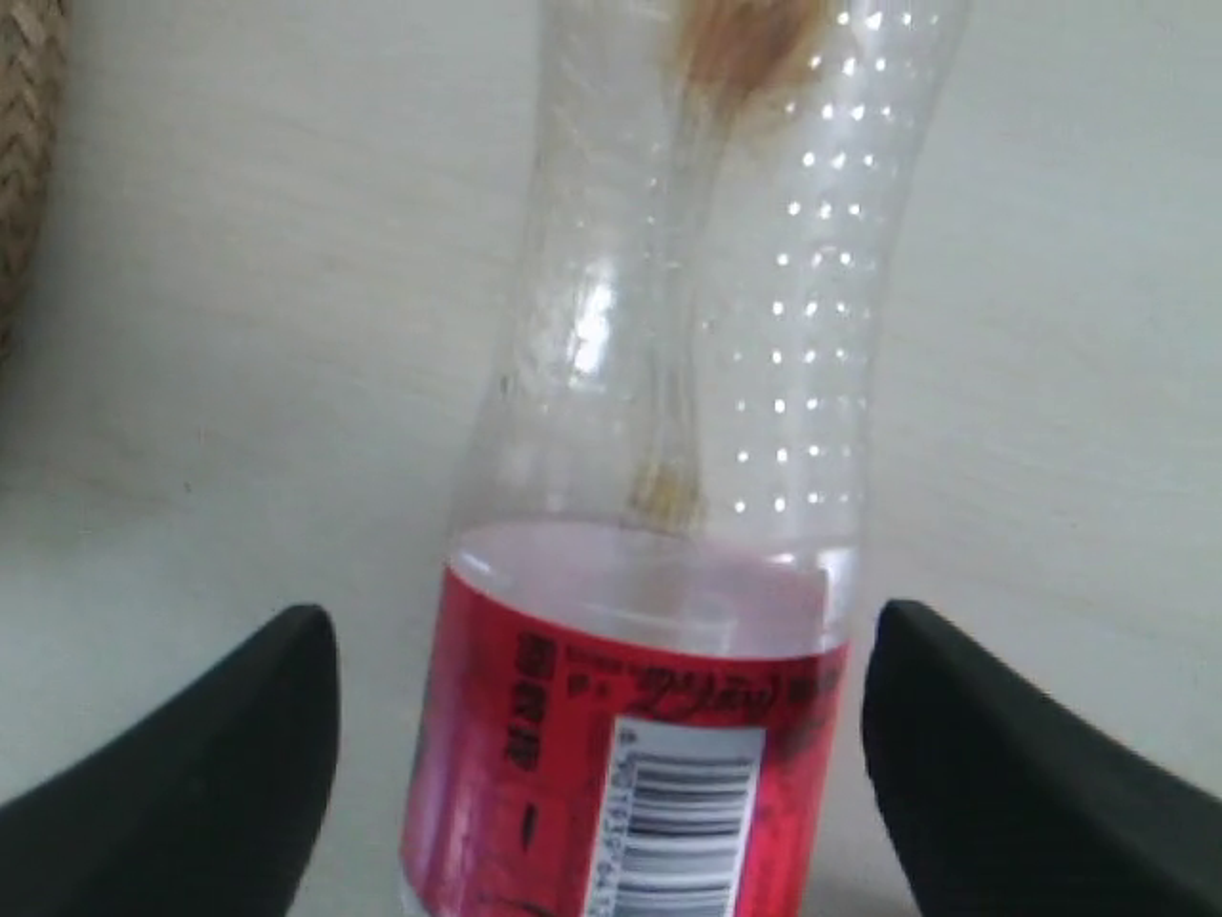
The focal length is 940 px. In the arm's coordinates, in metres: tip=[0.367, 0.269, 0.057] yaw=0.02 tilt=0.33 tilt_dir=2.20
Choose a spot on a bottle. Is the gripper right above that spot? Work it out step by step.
Bottle: pixel (642, 635)
Going straight down, the gripper lands at: (604, 670)
Gap right in the picture ≈ 0.005 m
Gap up in the picture ≈ 0.006 m
Picture right, in the arm's axes = (cos(yaw), sin(yaw)) = (cos(0.02), sin(0.02)) = (1.000, 0.020)
Picture up, in the arm's axes = (-sin(yaw), cos(yaw)) = (-0.020, 1.000)
Move = gap right × picture right + gap up × picture up = 0.005 × (1.000, 0.020) + 0.006 × (-0.020, 1.000) = (0.005, 0.006) m
New position = tip + move = (0.367, 0.269) + (0.005, 0.006) = (0.372, 0.275) m
Distance to move = √(0.005² + 0.006²) = 0.008 m
Lined up (within 0.02 m)? 0.008 < 0.02, so yes
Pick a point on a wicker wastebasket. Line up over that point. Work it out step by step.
Wicker wastebasket: pixel (44, 48)
Going straight down, the gripper lands at: (604, 670)
Gap right in the picture ≈ -0.111 m
Gap up in the picture ≈ 0.091 m
Picture right, in the arm's axes = (cos(yaw), sin(yaw)) = (cos(0.02), sin(0.02)) = (1.000, 0.020)
Picture up, in the arm's axes = (-sin(yaw), cos(yaw)) = (-0.020, 1.000)
Move = gap right × picture right + gap up × picture up = -0.111 × (1.000, 0.020) + 0.091 × (-0.020, 1.000) = (-0.113, 0.089) m
New position = tip + move = (0.367, 0.269) + (-0.113, 0.089) = (0.254, 0.358) m
Distance to move = √((-0.113)² + 0.089²) = 0.144 m
Lined up to begin with (within 0.02 m)? 0.144 ≥ 0.02, so no
